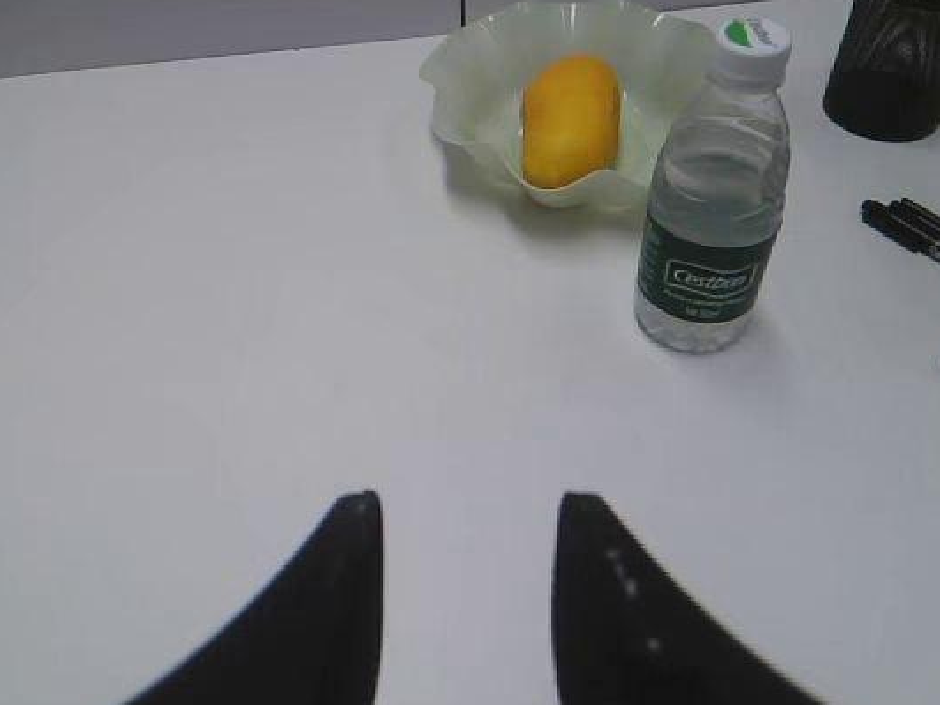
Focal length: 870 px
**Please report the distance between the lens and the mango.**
Close to 52.8 centimeters.

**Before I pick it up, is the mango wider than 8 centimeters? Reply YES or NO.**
NO

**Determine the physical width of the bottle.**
About 5.7 centimeters across.

